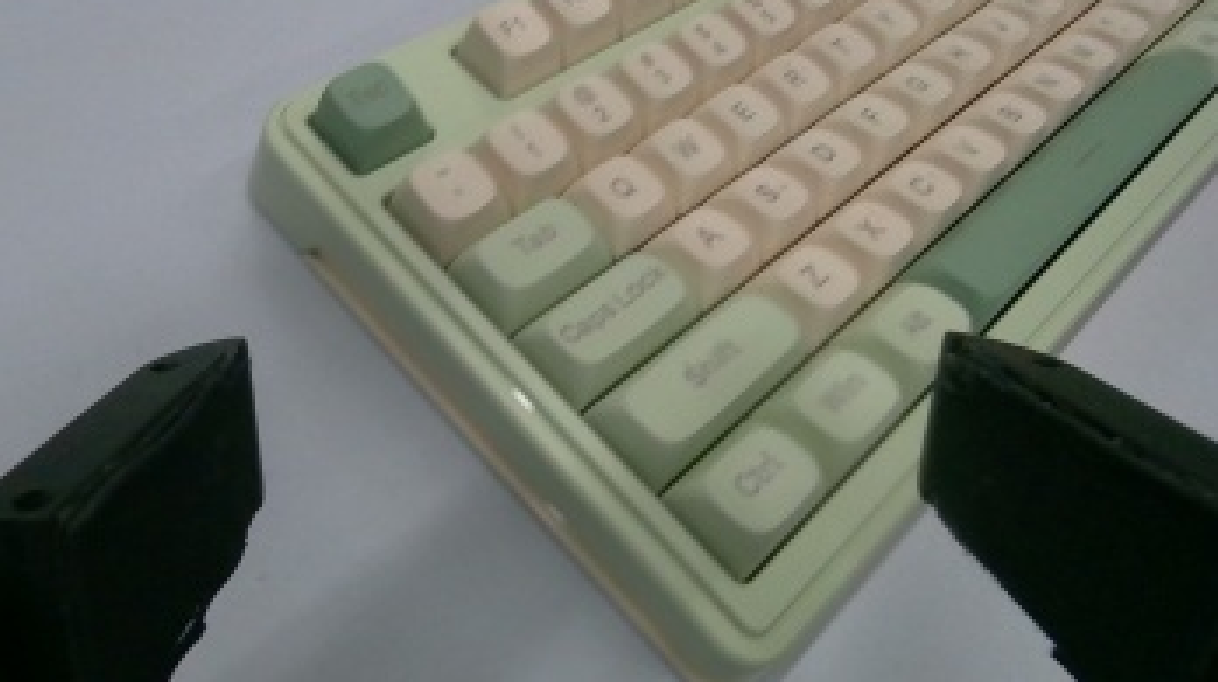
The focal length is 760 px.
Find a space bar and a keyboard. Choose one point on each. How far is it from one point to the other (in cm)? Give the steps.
Space bar: at (981, 264), depth ~ 15.0 cm
Keyboard: at (817, 138), depth ~ 16.4 cm
Offset in the image plane ~ 3.9 cm
Depth offset = 16.4 - 15.0 = 1.4 cm
Distance = sqrt(offset in the image plane**2 + depth offset**2) = sqrt(3.9**2 + 1.4**2) = 4.1 cm
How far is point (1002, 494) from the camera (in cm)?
7.9
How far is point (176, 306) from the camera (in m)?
0.167
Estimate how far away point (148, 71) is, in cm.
20.9
